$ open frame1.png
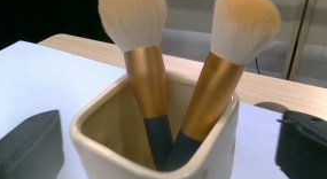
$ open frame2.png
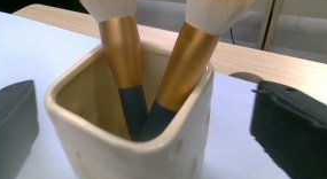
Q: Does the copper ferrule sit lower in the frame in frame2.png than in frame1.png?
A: No
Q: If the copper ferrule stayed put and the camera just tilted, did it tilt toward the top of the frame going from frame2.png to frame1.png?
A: Yes
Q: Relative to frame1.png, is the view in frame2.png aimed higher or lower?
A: Lower
